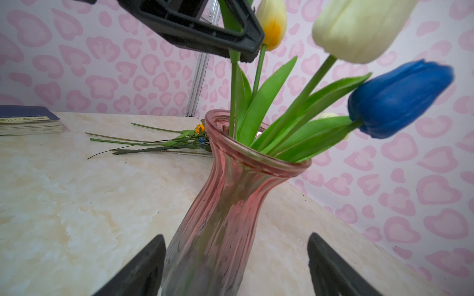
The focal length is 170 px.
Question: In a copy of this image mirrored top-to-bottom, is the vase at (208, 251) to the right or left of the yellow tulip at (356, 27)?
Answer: Left

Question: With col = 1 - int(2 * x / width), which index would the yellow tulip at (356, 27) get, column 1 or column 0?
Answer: Column 0

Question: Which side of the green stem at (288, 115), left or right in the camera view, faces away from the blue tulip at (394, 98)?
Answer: Left

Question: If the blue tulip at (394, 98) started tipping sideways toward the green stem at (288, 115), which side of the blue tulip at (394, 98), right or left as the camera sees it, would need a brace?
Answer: Left

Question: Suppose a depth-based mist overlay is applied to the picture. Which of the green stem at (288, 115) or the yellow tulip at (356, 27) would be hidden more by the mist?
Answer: The green stem

